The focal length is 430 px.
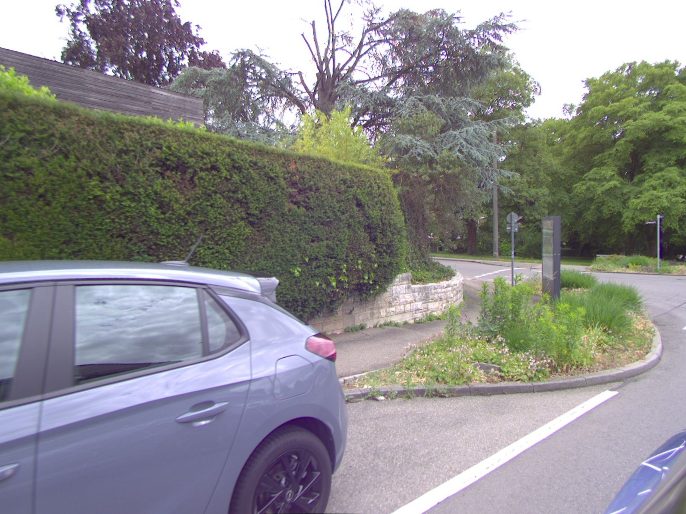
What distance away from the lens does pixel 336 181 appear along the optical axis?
21.6ft

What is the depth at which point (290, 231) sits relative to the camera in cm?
596

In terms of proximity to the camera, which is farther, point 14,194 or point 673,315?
point 673,315

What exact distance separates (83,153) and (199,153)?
1271mm

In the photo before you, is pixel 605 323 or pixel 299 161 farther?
pixel 605 323

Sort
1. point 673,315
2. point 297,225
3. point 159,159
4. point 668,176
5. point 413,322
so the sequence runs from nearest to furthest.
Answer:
point 159,159, point 297,225, point 413,322, point 673,315, point 668,176

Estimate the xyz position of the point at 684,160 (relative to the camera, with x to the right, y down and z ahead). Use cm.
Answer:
(2449, -670, 3231)

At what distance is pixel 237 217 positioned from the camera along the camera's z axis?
17.7ft

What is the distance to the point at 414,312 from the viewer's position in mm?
8799

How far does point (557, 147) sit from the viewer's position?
39957mm

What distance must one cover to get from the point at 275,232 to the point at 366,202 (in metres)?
1.90

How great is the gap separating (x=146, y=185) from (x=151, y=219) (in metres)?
0.37

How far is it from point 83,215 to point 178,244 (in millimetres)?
1043

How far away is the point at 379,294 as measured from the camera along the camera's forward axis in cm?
797

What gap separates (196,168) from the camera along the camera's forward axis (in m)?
5.03

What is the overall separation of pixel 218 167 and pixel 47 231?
6.58 feet

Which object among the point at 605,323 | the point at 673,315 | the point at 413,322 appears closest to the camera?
the point at 605,323

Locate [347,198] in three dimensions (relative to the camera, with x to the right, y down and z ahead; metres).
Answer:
(0.05, -0.89, 6.77)

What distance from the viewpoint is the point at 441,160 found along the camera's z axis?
10.2m

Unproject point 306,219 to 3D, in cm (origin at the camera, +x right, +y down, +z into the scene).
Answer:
(-54, -53, 616)

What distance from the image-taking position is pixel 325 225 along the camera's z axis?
254 inches

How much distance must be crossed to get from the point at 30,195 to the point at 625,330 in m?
8.48

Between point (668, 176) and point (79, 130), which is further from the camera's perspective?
point (668, 176)
